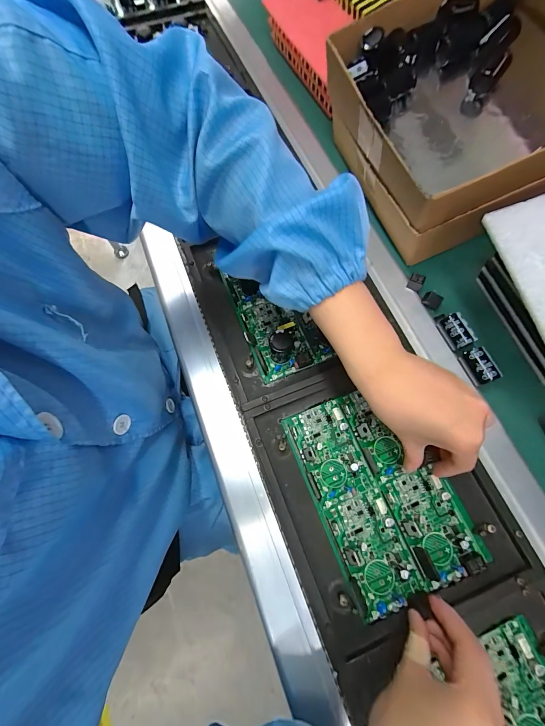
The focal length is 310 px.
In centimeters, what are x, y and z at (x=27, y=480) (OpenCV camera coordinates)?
(-14.8, 7.1, 18.6)

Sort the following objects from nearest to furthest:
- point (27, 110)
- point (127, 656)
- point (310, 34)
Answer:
point (27, 110), point (310, 34), point (127, 656)

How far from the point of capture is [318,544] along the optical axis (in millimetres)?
334

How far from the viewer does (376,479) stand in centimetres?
35.3

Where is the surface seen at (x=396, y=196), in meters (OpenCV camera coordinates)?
(0.156, -0.208, 0.384)

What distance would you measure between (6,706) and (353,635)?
277 millimetres

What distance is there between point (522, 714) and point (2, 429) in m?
0.485

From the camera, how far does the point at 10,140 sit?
0.170m

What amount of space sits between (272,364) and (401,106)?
1.319ft

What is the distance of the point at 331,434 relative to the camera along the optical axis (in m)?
0.371

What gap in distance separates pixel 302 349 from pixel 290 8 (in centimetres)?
65.4

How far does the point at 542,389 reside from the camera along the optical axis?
1.201 feet

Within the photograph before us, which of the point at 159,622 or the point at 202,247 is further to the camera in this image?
the point at 159,622

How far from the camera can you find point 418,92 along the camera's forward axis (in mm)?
446

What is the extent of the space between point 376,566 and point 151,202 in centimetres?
40.1

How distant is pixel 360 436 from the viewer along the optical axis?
0.367 metres

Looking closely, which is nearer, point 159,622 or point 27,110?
point 27,110

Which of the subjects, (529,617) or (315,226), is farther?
(529,617)

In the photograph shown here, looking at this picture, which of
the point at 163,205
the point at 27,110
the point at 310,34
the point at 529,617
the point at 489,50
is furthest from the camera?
the point at 310,34

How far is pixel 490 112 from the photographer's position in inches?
15.99

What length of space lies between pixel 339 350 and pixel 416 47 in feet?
1.491

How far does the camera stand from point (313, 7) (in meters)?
0.547

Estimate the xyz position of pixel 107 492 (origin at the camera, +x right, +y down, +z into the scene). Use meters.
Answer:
(-0.146, 0.115, 0.272)
